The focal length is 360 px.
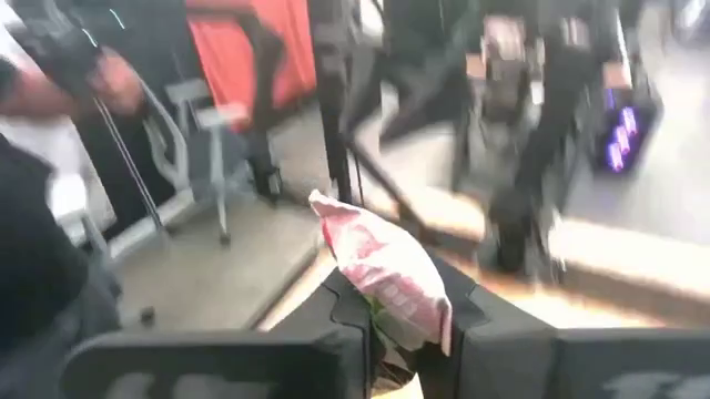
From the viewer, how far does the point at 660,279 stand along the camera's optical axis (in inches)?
25.02

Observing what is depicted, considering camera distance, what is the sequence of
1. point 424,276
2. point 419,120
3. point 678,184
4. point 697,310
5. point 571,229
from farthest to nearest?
point 678,184, point 571,229, point 697,310, point 419,120, point 424,276

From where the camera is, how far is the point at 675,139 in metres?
2.716

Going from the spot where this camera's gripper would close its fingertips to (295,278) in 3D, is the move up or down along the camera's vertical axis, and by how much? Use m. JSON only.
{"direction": "down", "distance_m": 0.149}

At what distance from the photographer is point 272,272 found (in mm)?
1879

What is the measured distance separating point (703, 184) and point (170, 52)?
3.367 m

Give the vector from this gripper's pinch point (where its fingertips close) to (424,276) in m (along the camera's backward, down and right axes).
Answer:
(0.034, -0.002, 0.004)

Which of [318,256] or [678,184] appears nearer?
[318,256]

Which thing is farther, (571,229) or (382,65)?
(571,229)

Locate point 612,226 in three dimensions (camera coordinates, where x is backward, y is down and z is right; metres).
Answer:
(-2.010, 0.165, 1.469)

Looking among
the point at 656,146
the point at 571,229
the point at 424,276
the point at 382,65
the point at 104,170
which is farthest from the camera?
the point at 656,146

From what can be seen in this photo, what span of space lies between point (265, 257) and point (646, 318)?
170.0 centimetres

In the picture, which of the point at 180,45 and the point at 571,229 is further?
the point at 180,45

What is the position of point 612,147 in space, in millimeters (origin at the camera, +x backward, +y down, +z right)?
(-2351, -332, 1719)

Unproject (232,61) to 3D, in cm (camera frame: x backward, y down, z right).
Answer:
(-227.9, -87.5, -78.6)

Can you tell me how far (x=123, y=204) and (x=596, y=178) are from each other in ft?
9.763

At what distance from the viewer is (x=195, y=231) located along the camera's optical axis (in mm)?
2226

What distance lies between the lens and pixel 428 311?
0.239 feet

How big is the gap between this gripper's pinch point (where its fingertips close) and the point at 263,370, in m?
0.077

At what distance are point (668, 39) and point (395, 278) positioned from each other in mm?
6113

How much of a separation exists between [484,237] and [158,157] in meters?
1.753

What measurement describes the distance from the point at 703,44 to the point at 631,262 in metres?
5.449

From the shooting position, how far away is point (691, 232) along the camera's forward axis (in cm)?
191.9

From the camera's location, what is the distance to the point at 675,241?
6.167 ft

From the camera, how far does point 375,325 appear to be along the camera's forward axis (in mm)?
76

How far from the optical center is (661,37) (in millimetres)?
4276

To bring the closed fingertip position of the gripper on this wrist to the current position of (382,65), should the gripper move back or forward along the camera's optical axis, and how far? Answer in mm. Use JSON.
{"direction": "forward", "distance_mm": 185}
